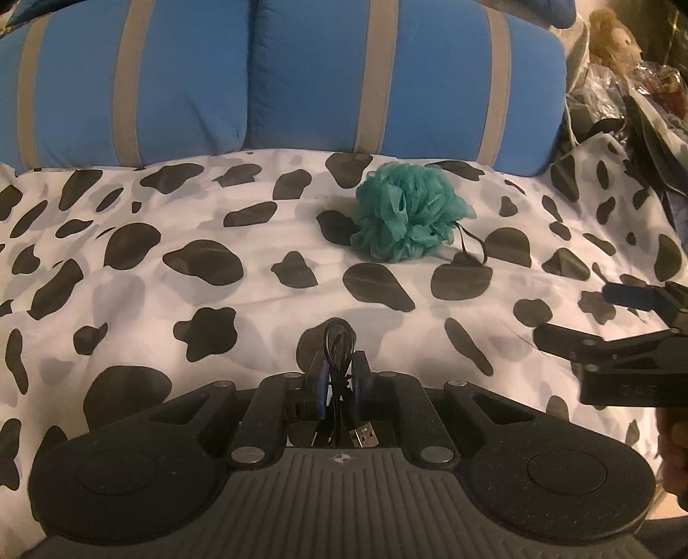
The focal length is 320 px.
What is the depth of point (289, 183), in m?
0.404
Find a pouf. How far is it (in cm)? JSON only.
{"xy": [404, 217], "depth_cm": 30.2}
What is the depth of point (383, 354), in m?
0.268
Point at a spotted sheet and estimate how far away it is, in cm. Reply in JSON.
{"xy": [241, 301], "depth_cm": 28.5}
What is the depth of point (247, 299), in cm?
28.7
